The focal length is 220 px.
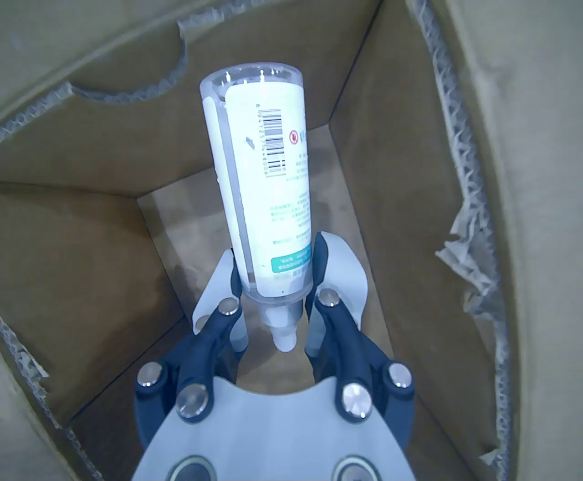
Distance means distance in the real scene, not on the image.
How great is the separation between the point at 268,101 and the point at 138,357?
20.9cm

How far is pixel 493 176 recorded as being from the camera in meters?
0.069

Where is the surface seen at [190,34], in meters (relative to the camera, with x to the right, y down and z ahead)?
(-0.034, -0.077, 0.074)

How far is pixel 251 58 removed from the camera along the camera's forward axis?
0.313 feet

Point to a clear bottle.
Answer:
[259,160]

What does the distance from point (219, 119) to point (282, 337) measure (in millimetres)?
112

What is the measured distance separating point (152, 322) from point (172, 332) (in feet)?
0.098

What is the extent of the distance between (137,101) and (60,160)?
0.064 m

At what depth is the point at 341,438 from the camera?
0.162 ft

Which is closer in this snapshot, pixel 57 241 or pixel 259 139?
pixel 259 139

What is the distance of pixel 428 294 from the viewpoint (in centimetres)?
12.5

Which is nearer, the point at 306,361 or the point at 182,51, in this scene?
the point at 182,51

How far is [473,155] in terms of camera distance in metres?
0.072

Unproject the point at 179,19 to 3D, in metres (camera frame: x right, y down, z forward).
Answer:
(-0.037, -0.079, 0.070)

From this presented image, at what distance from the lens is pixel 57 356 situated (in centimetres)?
11.9

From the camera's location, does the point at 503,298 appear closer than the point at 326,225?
Yes

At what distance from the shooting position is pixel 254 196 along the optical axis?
3.38 inches

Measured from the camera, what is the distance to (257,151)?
3.15 inches
